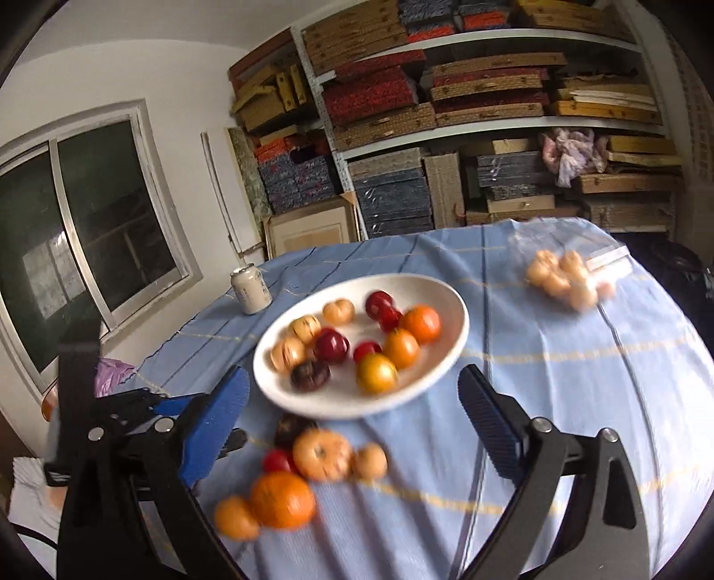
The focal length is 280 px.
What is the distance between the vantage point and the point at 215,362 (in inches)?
15.52

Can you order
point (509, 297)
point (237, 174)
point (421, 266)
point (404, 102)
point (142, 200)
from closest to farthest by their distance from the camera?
point (509, 297) < point (421, 266) < point (404, 102) < point (142, 200) < point (237, 174)

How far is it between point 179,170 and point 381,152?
1.133m

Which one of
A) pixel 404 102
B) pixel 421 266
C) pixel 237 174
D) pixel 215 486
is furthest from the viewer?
pixel 237 174

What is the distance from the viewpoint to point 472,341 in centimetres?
28.0

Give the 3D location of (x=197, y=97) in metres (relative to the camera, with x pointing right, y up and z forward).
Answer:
(-0.995, 1.261, 1.212)

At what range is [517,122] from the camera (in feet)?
2.904

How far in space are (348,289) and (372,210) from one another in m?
1.125

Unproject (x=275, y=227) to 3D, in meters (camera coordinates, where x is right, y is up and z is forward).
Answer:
(-0.481, 0.417, 1.631)

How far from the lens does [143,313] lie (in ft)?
3.541

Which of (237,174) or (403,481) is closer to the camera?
(403,481)

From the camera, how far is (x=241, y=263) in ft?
5.301

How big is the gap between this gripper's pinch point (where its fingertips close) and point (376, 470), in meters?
0.101

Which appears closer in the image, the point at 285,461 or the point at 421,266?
the point at 285,461

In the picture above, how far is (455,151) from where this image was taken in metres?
1.184

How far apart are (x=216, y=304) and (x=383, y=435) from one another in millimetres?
574

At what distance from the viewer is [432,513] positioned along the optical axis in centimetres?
13.7

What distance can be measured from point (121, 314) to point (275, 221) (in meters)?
1.066

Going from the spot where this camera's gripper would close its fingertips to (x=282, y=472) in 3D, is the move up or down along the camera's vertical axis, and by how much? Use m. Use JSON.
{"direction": "down", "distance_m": 0.096}

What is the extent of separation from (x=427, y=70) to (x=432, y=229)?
0.880 meters

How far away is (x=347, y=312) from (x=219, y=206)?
1459mm

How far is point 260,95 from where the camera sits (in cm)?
132.4

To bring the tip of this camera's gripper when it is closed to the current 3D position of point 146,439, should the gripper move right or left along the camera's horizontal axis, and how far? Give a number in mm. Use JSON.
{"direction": "left", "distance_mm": 64}

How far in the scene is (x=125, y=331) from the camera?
96.3 centimetres

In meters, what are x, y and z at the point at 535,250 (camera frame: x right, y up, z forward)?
(0.337, 0.081, 0.421)

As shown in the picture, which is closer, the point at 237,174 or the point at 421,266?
the point at 421,266

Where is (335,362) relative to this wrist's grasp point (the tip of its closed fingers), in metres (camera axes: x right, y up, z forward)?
(-0.020, -0.038, 0.165)
